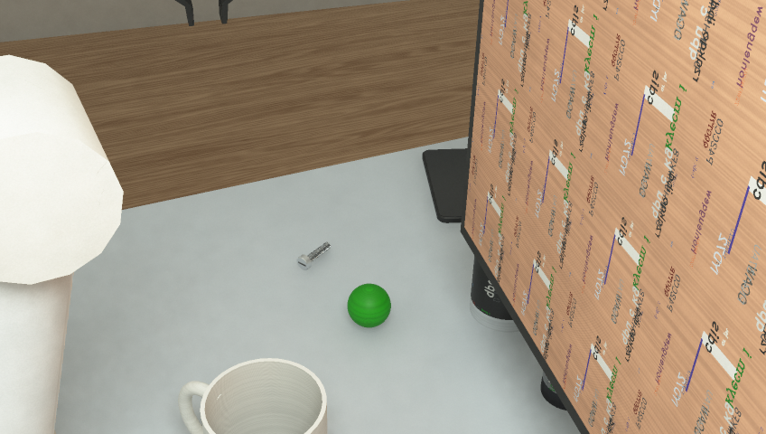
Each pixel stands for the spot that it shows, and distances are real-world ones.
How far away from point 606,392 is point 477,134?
22.6 cm

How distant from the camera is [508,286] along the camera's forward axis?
0.631 m

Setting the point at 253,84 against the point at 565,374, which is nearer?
the point at 565,374

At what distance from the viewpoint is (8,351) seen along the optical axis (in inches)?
16.08

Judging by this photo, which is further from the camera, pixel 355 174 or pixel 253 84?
pixel 253 84

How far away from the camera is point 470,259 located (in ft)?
2.892

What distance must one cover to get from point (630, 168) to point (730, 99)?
90 millimetres

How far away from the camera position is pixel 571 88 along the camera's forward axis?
49.1 cm

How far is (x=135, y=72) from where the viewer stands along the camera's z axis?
3.055m

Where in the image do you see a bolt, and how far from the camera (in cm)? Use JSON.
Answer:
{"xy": [313, 255], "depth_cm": 86.6}

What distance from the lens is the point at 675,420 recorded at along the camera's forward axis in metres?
0.433

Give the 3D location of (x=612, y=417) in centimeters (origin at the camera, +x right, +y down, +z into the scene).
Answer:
(13.2, 11.5, 49.9)

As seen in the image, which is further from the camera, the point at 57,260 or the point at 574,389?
the point at 574,389

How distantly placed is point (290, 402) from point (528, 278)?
201mm

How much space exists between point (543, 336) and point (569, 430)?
157mm

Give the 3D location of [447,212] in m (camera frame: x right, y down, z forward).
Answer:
(0.069, -0.005, 0.936)

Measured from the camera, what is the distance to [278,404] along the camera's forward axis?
650 mm

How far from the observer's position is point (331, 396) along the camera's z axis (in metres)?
0.726
